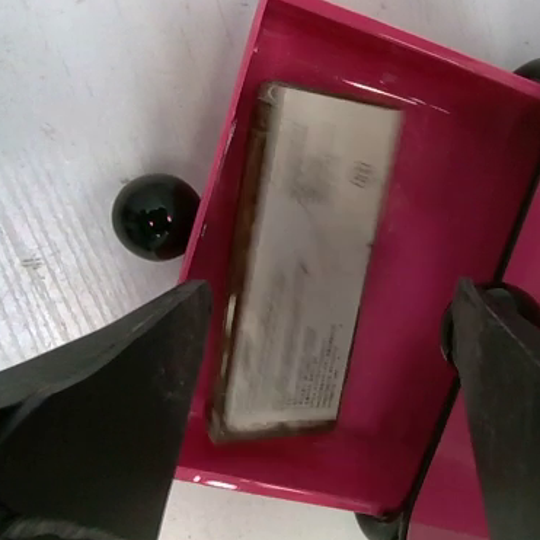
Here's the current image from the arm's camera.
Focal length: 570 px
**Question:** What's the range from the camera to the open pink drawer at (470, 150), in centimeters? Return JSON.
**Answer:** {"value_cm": 24.0}

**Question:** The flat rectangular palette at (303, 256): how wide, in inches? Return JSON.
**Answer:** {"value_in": 1.9}

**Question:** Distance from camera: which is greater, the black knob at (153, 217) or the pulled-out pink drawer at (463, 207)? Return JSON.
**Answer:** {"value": "pulled-out pink drawer"}

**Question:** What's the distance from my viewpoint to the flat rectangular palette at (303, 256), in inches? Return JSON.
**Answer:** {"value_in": 8.0}

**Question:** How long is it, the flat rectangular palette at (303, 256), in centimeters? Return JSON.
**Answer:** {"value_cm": 12.5}

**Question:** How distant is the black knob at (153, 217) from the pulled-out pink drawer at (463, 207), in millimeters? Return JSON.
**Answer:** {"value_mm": 126}

